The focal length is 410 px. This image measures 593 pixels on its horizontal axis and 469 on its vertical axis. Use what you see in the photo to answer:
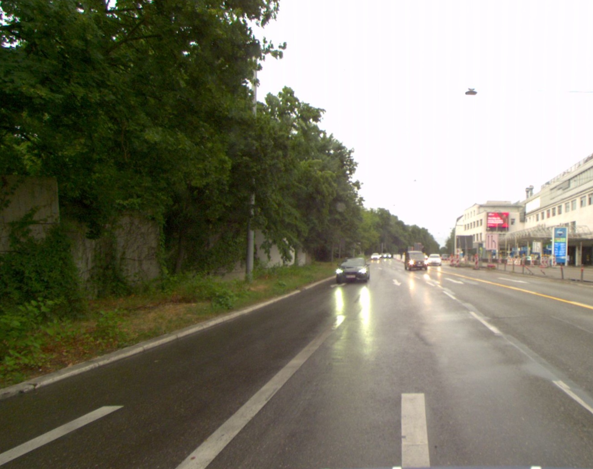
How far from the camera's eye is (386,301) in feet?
46.3

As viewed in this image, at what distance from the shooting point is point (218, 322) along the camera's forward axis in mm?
11170

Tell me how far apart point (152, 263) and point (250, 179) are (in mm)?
5042

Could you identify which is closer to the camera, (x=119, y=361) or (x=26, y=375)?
(x=26, y=375)

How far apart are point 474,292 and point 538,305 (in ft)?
13.6

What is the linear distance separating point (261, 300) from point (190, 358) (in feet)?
22.9

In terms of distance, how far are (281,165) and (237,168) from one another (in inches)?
112

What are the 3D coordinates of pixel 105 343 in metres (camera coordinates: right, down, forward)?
(-3.40, 2.10, 8.75)

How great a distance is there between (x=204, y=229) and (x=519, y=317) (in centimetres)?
1199

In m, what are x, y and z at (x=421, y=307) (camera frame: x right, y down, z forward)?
(3.89, 2.25, 12.06)

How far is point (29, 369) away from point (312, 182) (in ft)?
79.9

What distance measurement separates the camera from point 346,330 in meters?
9.26

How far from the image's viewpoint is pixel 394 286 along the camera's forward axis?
66.0 ft

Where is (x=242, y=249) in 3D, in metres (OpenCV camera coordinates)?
(-2.27, 0.81, 21.15)

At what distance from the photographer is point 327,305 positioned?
45.7 ft

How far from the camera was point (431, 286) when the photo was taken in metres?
18.8

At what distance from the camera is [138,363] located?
7.91m

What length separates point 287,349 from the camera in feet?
25.8

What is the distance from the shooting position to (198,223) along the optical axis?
1703 centimetres

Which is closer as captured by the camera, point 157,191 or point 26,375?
point 26,375

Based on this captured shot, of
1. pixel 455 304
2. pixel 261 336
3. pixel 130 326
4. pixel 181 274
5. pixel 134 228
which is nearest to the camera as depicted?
pixel 261 336

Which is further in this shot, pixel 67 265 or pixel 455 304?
pixel 455 304

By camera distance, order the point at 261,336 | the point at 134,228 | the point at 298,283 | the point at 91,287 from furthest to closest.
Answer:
the point at 298,283 > the point at 134,228 > the point at 91,287 > the point at 261,336
